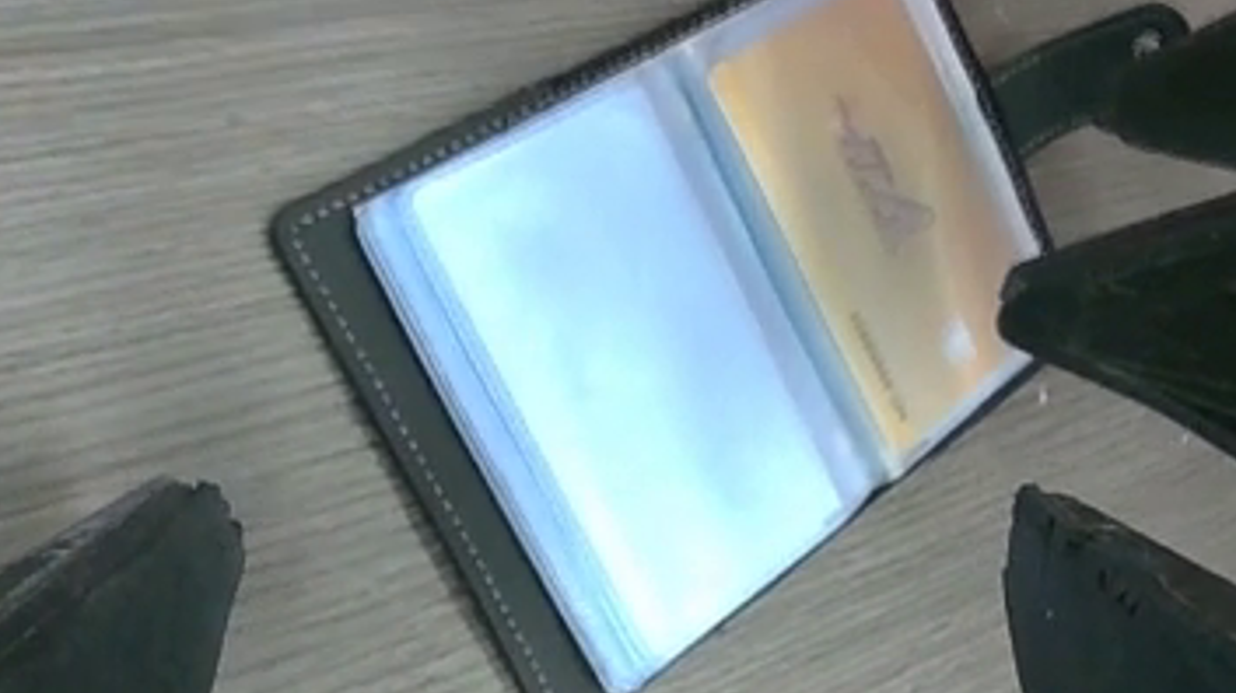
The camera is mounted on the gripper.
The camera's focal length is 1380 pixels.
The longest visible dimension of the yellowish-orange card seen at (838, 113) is 8.6 centimeters.
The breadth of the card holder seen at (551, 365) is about 9.9 centimeters.
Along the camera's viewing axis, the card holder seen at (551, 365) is 23.9 centimeters out.
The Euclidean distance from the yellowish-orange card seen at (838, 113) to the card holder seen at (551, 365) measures 8.1 centimeters.
